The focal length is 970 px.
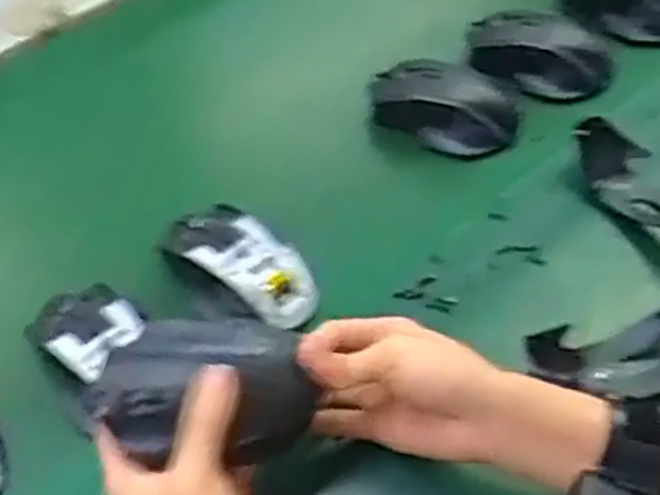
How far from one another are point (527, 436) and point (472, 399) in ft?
0.108

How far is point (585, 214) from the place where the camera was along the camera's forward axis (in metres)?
0.683

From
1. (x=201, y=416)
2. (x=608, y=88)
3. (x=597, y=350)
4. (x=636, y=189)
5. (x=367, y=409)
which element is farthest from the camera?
(x=608, y=88)

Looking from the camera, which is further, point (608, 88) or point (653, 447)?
point (608, 88)

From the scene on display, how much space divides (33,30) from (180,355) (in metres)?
0.465

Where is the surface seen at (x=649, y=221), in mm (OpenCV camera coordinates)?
(216, -17, 665)

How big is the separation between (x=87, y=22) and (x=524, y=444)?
569mm

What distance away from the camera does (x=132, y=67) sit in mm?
887

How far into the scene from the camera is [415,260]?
93.6cm

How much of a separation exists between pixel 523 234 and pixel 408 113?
13.3cm

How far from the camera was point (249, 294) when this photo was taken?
2.040 feet

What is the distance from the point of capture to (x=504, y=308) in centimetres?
63.1

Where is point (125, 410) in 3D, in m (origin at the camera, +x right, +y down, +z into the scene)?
(-0.101, 0.081, 0.478)

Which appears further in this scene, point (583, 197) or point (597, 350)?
point (583, 197)

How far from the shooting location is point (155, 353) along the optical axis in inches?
19.13

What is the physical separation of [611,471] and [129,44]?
598mm

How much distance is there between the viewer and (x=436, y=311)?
629 millimetres

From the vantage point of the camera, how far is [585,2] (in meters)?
0.818

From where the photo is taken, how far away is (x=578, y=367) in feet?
1.908

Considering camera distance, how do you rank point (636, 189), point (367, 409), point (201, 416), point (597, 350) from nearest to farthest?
point (201, 416) < point (367, 409) < point (597, 350) < point (636, 189)

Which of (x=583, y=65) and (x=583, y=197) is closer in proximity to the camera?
(x=583, y=197)

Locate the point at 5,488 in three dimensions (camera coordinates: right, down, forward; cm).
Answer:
(-18.5, 13.7, 54.7)

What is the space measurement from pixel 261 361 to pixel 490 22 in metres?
0.422
